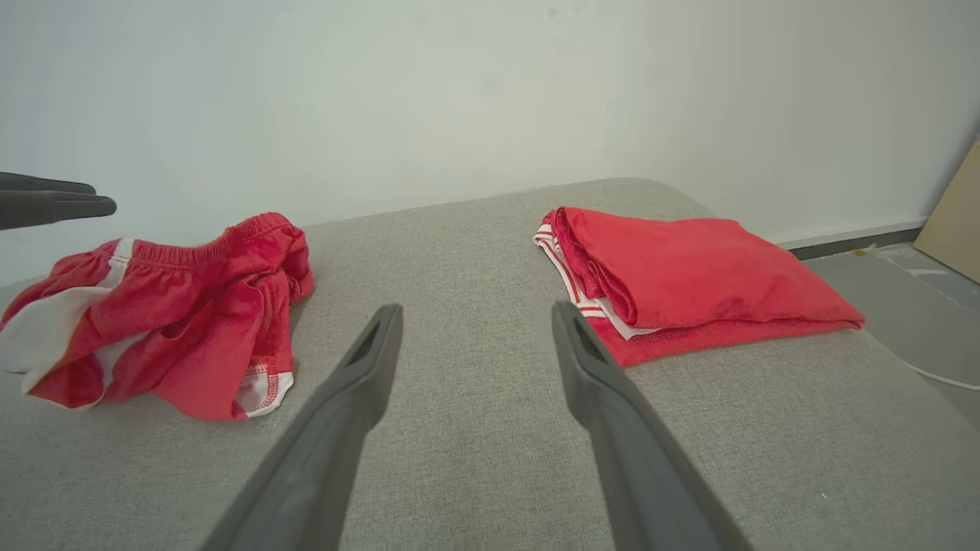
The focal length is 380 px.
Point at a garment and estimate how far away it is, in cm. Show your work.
Location: (192, 306)
Opposite edges: (142, 240), (171, 405)
Apparent span = sqrt((171 - 142)**2 + (405 - 240)**2) = 168 px
True span ~ 11.6 cm
Depth = focal length * true span / apparent span = 380 * 11.6 / 168 = 26.2 cm
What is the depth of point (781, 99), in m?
0.636
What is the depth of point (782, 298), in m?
0.269
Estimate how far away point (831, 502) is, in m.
0.192
